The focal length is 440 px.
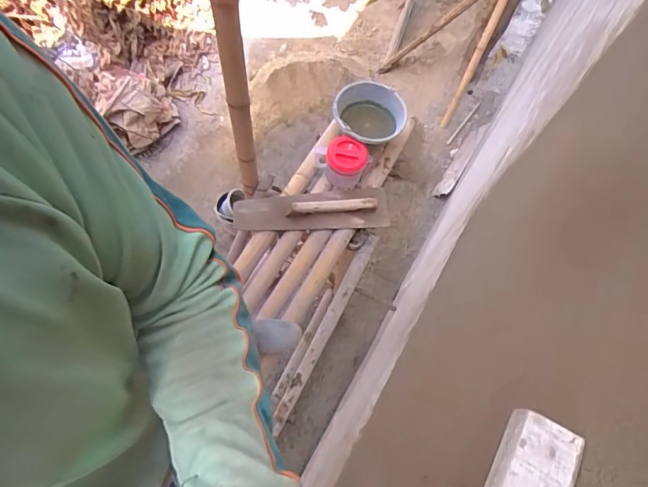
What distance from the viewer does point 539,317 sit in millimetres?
1711

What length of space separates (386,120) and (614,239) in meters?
0.835

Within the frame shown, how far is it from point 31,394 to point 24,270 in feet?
0.204

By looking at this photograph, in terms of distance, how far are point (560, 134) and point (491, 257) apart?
580 millimetres

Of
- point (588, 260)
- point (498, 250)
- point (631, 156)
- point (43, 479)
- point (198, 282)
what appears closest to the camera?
point (43, 479)

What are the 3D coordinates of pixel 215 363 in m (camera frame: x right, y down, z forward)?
(-0.080, 0.089, 0.328)

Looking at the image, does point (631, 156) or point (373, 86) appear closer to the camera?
point (631, 156)

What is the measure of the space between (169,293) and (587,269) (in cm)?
156.7

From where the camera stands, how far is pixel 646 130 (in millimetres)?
1160

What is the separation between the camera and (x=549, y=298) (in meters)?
1.651

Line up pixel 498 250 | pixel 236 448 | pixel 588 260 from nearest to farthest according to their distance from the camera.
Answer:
pixel 236 448, pixel 588 260, pixel 498 250

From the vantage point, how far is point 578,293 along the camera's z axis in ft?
5.167

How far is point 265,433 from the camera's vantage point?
0.329m

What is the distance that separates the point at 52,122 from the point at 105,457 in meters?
0.235

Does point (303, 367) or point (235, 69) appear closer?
point (235, 69)

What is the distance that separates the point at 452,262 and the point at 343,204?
2.179 ft

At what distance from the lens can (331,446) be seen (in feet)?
7.364

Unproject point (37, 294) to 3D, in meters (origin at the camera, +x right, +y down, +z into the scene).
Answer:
(-0.137, 0.024, 0.212)

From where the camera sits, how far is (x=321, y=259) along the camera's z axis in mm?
1575

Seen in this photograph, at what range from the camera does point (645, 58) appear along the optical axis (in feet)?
3.322

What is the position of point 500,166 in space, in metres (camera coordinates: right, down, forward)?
(0.632, -0.274, 1.586)

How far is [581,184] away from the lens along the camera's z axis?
4.605ft
